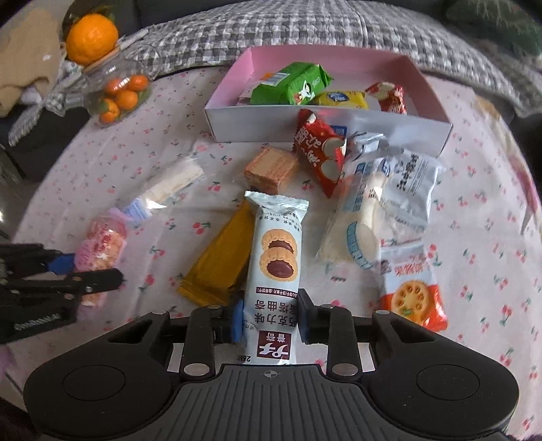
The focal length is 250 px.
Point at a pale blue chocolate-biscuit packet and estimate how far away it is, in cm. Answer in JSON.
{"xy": [276, 264], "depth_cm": 13.1}
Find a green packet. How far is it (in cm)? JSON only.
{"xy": [291, 85], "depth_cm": 23.1}
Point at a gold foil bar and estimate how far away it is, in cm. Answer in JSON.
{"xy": [220, 261], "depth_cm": 17.5}
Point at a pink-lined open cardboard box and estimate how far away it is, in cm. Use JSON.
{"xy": [259, 125], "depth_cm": 23.4}
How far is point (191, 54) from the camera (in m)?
0.354
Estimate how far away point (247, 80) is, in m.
0.328
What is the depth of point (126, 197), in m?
0.251
